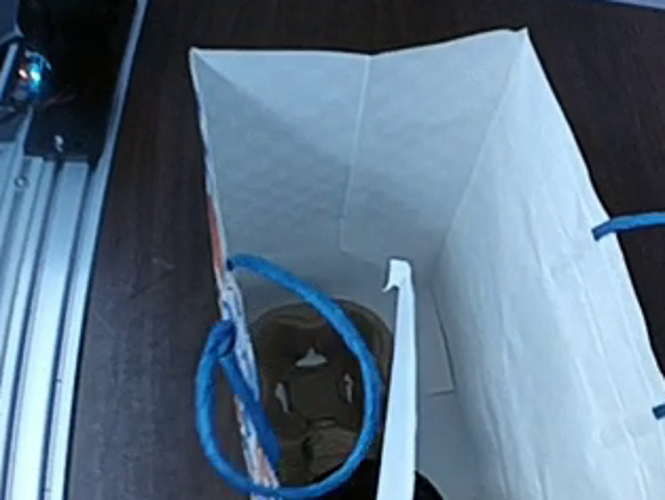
<question>Identify the one closer to the camera: the point at 138,185 or the point at 20,403.</question>
<answer>the point at 20,403</answer>
<question>Identify the one closer to the camera: the point at 111,306 or the point at 225,60.</question>
<answer>the point at 225,60</answer>
<question>Identify the one closer to the camera: the point at 577,458 or the point at 30,367.</question>
<answer>the point at 577,458</answer>
<question>Could you estimate how far the point at 456,295 is from the camera? Write numbers in words.</question>
<answer>four hundred seventy millimetres</answer>
<question>The point at 138,185 and the point at 225,60: distance? Write numbers in words.</question>
<answer>three hundred nine millimetres</answer>
<question>distance from the point at 20,403 to the point at 456,295? Write numbers in words.</question>
<answer>three hundred twenty-one millimetres</answer>
